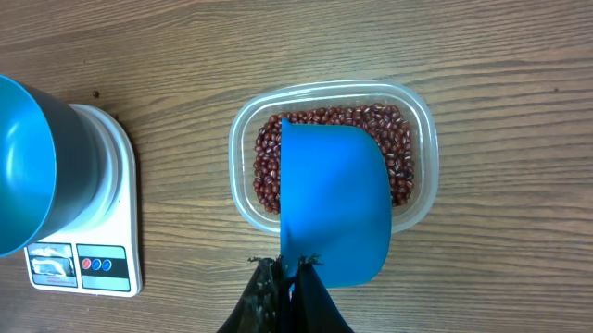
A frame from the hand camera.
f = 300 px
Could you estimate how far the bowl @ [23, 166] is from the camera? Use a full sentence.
The bowl @ [23, 166] has a depth from the camera of 33.4 centimeters.

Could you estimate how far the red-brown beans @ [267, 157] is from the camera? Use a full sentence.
The red-brown beans @ [267, 157] has a depth from the camera of 26.8 centimeters.

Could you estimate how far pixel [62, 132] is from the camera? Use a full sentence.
Pixel [62, 132] has a depth from the camera of 25.9 centimeters.

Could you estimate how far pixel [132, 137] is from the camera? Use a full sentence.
Pixel [132, 137] has a depth from the camera of 35.1 centimeters.

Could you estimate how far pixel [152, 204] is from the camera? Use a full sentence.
Pixel [152, 204] has a depth from the camera of 34.7 centimeters.

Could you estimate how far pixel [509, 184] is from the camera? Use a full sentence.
Pixel [509, 184] has a depth from the camera of 26.6 centimeters.

